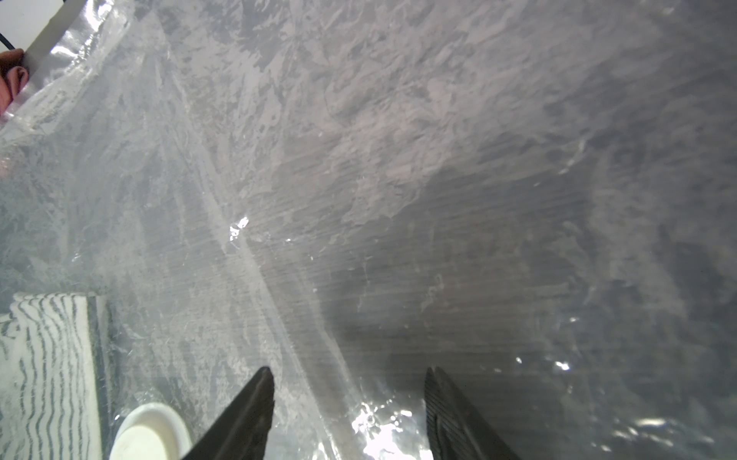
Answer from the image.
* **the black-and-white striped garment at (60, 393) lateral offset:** 25 centimetres to the left.
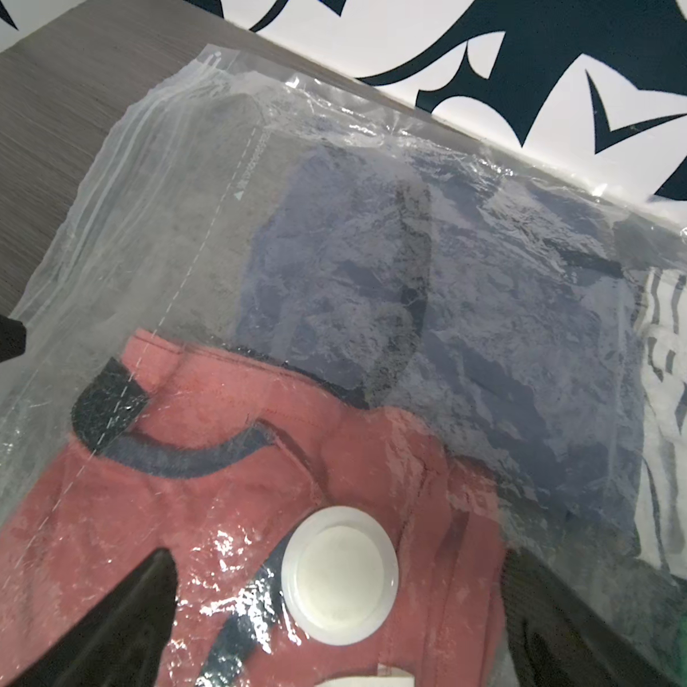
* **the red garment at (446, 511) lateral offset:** 5 centimetres to the right.
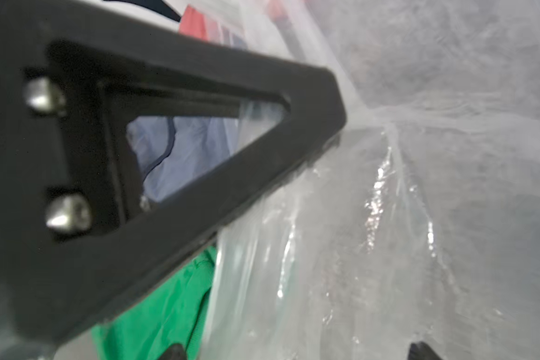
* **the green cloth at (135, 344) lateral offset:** 19 centimetres to the left.
